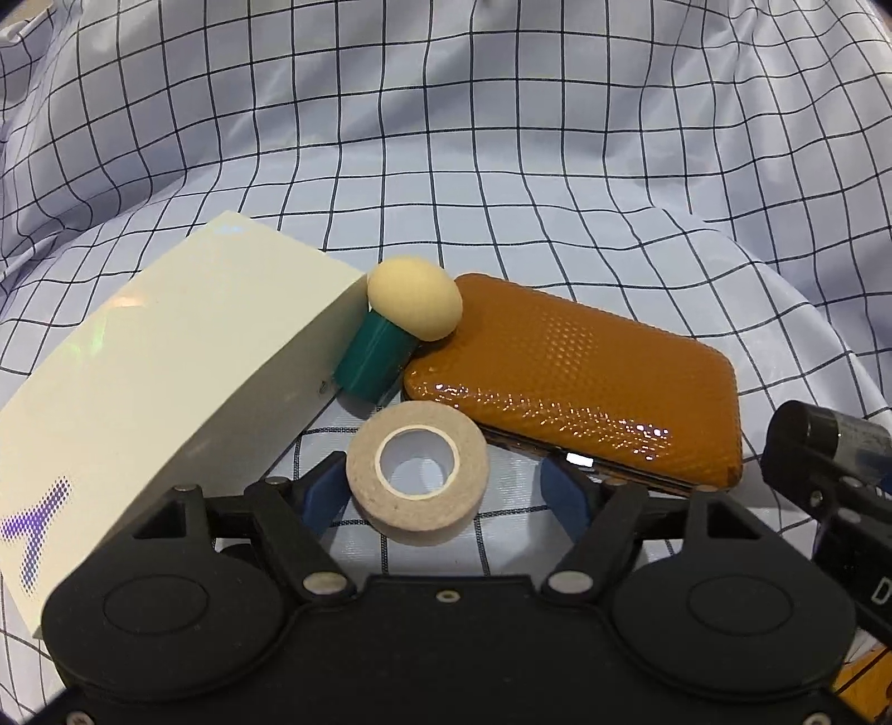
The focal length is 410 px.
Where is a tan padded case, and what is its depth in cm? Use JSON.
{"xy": [575, 379], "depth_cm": 16.3}
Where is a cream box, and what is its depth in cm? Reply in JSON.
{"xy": [167, 391], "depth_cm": 11.1}
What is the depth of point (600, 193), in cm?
29.1
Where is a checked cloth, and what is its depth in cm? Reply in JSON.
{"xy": [502, 168], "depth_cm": 29.5}
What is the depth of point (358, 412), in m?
0.171
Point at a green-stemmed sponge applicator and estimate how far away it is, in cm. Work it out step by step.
Position in the image: (398, 329)
Opposite edges: (334, 373), (443, 271)
Span in the image = √((443 − 334)² + (373 − 271)²) = 149 px
Physical span ≈ 5.9 cm
Depth = focal length × physical span ÷ span in the image = 410 × 5.9 ÷ 149 = 16.2 cm
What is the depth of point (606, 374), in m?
0.165
